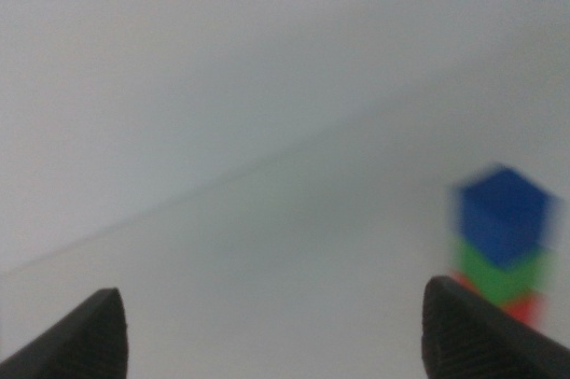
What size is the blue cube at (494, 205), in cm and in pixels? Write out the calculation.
Real size: about 6.9 cm
Edges: (470, 183), (538, 244)
Size in the image = sqrt((538 - 470)^2 + (244 - 183)^2) = 91 px
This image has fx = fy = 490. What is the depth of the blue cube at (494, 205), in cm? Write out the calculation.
Distance from the camera = focal length * real size / size in the image = 490 * 6.9 / 91 = 37.2 cm
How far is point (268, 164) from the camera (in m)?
0.700
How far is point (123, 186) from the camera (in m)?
0.641
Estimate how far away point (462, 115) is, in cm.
68.2
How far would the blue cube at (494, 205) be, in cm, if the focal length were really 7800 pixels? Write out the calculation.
Distance from the camera = focal length * real size / size in the image = 7800 * 6.9 / 91 = 591.4 cm
